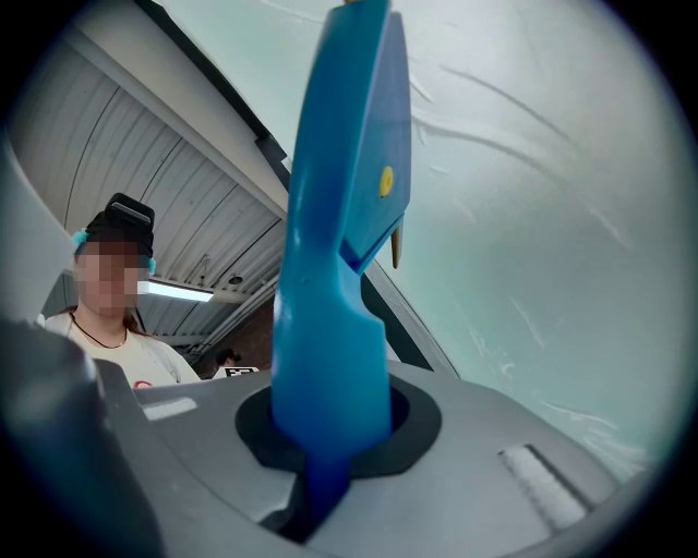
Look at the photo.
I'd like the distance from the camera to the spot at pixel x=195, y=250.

approx. 1.634 m

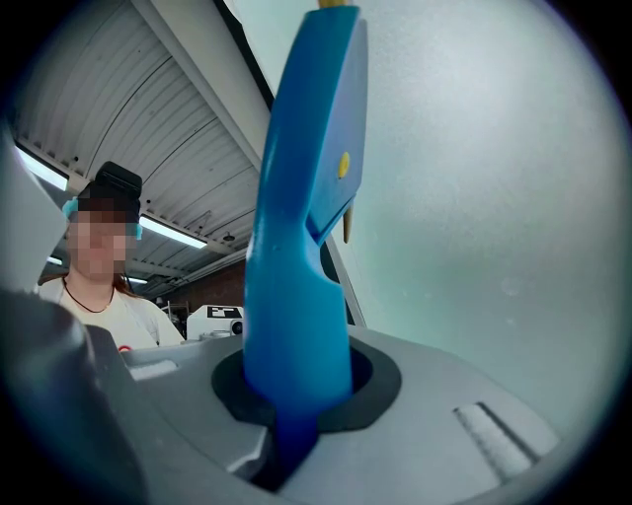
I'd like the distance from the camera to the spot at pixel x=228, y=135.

approx. 1.210 m

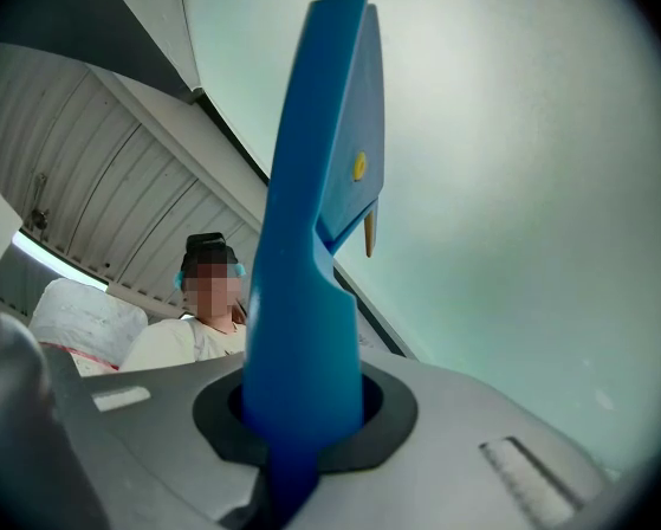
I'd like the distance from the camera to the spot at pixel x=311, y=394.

approx. 0.058 m

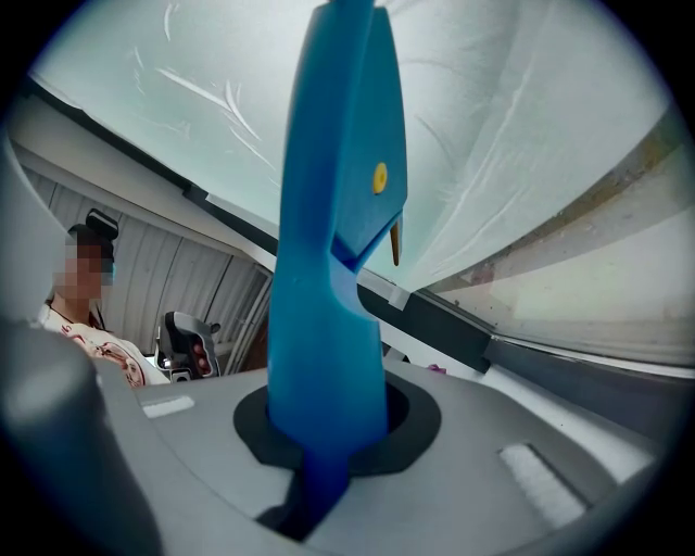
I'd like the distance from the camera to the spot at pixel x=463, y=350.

approx. 0.416 m

